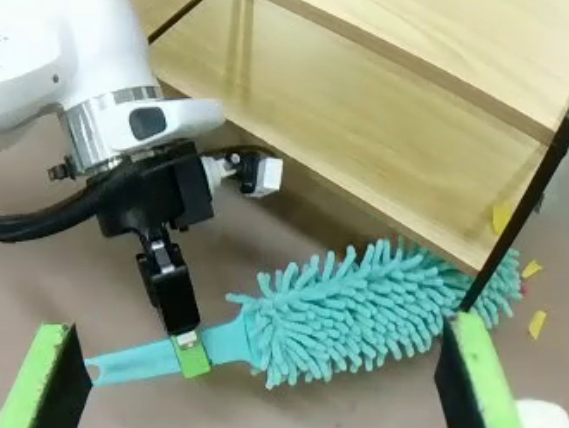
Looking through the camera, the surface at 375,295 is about 20.7 inches away.
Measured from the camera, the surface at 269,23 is 25.0 inches away.
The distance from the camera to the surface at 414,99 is 22.8 inches.
